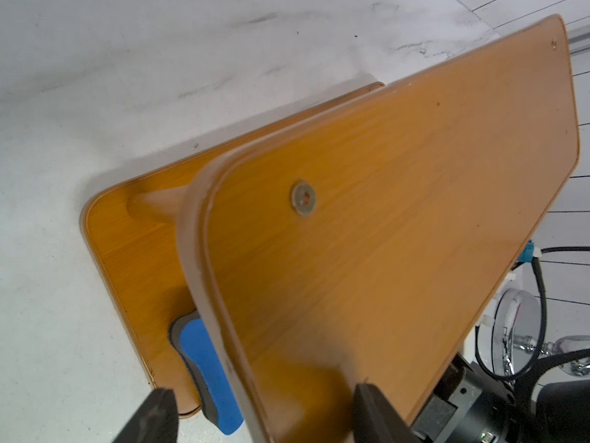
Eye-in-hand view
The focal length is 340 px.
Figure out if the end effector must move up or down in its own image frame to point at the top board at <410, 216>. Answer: up
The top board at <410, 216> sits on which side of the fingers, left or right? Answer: right
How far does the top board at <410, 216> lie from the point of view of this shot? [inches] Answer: 5
